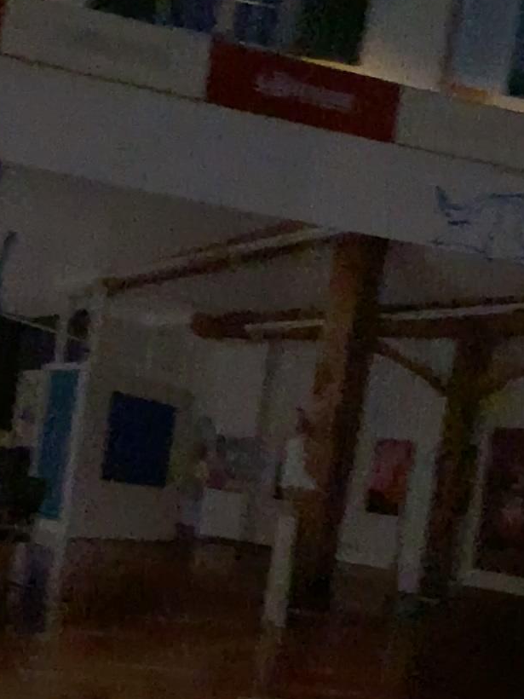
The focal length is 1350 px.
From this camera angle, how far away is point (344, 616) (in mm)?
3443

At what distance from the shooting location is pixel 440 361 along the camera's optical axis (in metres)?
3.55

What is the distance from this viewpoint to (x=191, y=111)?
337 cm

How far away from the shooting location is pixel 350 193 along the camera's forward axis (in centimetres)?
349

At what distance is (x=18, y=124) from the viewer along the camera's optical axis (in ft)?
10.5

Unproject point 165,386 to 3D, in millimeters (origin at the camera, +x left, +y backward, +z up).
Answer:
(233, -3291, -87)

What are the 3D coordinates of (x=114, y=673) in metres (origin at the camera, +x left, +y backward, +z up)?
(0.36, -3.24, -0.79)

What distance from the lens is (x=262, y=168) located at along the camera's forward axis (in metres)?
3.40

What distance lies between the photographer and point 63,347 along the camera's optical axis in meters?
3.20

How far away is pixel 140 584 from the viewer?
327 cm

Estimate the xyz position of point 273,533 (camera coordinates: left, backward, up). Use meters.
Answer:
(-0.03, -3.38, -0.46)

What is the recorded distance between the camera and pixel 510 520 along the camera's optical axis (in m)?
3.61
